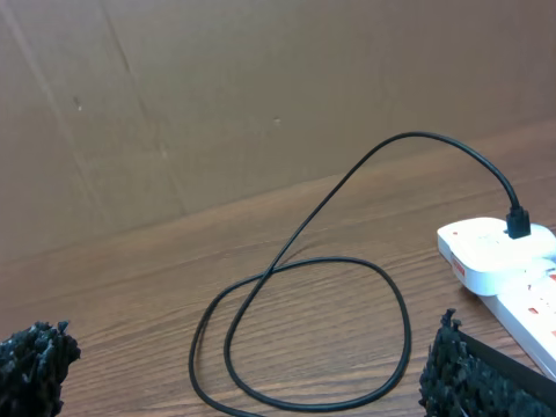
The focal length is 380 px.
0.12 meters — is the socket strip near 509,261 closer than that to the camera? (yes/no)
No.

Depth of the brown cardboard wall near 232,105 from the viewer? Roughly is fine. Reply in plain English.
About 0.58 meters from the camera.

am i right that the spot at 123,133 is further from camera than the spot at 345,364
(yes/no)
Yes.

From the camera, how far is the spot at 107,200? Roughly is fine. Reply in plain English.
Estimated at 0.64 meters.

